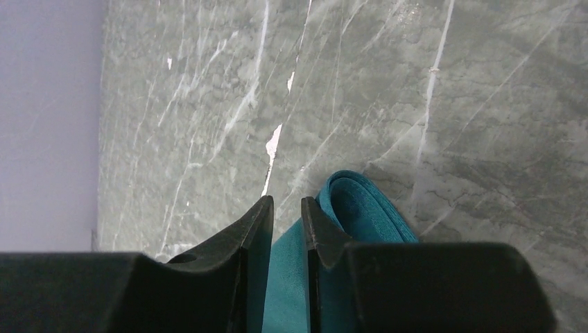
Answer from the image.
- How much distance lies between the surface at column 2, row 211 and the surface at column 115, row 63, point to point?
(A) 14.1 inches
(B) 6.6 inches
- (A) 14.1 inches
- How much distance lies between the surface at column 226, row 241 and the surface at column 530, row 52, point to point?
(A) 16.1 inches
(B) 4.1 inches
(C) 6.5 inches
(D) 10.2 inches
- (B) 4.1 inches
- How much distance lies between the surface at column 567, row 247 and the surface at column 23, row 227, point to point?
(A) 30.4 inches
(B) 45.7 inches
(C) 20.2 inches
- (A) 30.4 inches
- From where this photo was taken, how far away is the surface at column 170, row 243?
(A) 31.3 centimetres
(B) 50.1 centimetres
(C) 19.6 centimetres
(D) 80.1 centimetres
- (A) 31.3 centimetres
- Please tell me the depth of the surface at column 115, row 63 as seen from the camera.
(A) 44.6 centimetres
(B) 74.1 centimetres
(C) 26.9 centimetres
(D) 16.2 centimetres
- (A) 44.6 centimetres
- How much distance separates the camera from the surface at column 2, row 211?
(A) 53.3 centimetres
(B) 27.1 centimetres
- (A) 53.3 centimetres
